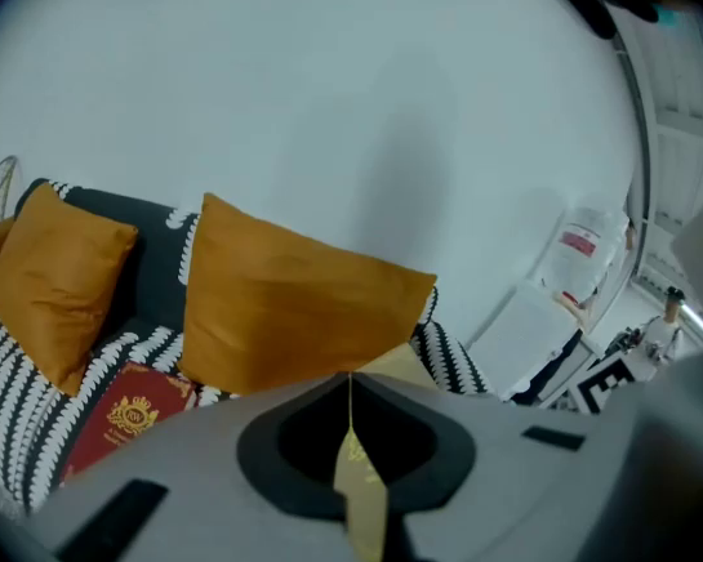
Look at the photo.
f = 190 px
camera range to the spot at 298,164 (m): 0.389
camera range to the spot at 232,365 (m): 0.312
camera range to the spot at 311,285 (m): 0.316
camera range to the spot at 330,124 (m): 0.356
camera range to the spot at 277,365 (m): 0.332
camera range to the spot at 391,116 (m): 0.364
